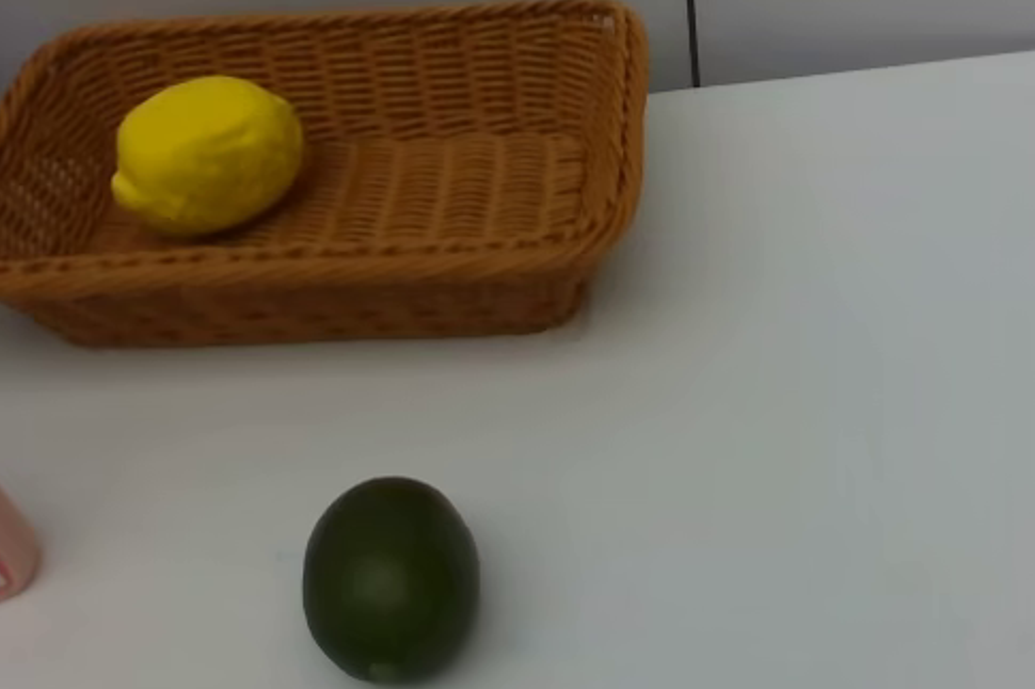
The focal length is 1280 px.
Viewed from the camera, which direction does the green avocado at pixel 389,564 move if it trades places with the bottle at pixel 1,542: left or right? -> left
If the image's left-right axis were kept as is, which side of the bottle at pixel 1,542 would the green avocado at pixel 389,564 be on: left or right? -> right
